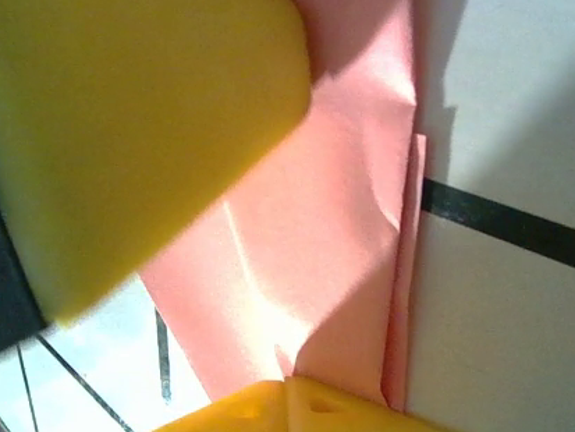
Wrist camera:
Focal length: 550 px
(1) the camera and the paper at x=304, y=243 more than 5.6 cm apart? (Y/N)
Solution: Y
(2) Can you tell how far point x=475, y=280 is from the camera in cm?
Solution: Point x=475, y=280 lies at roughly 6.3 cm from the camera.
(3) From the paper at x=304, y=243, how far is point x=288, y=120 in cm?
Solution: Going straight from the paper at x=304, y=243 to point x=288, y=120 covers 2.1 cm.
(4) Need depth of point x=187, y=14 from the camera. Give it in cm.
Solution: Point x=187, y=14 lies at roughly 5.1 cm from the camera.
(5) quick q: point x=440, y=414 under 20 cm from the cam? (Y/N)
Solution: Y
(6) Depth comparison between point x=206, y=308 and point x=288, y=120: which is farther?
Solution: Of point x=206, y=308 and point x=288, y=120, the one farther from the camera is point x=206, y=308.
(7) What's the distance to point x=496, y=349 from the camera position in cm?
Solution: The camera sees point x=496, y=349 at a depth of 6.4 cm.
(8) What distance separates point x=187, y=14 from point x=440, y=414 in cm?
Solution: The distance separating point x=187, y=14 and point x=440, y=414 is roughly 5.8 cm.
